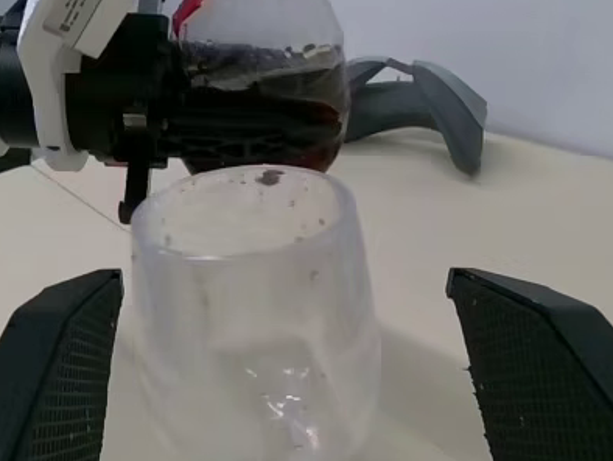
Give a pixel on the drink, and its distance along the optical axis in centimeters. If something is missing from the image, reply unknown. (x=255, y=108), 22.9 centimetres
